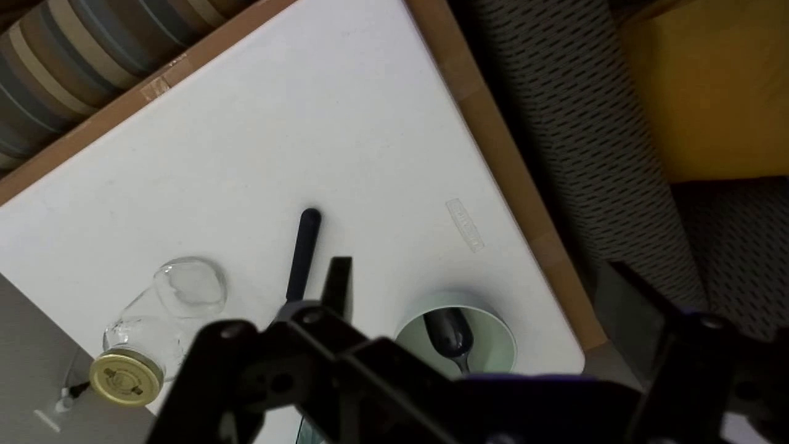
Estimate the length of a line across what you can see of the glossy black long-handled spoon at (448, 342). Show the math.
Actual size ≈ 5.2 cm
Opposite edges: (434, 348), (472, 333)
Size in the image = √((472 − 434)² + (348 − 333)²) = 41 px
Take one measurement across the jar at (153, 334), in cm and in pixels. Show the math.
Actual size ≈ 18.8 cm
Opposite edges: (106, 398), (208, 261)
Size in the image = √((208 − 106)² + (398 − 261)²) = 171 px
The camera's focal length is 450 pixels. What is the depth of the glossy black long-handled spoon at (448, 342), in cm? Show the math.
Depth = focal length × actual size ÷ size in the image = 450 × 5.2 ÷ 41 = 57.1 cm
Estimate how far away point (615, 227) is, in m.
0.613
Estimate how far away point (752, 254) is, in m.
0.616
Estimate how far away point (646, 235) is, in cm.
61.5
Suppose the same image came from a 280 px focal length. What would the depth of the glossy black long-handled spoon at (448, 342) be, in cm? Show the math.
Depth = focal length × actual size ÷ size in the image = 280 × 5.2 ÷ 41 = 35.5 cm
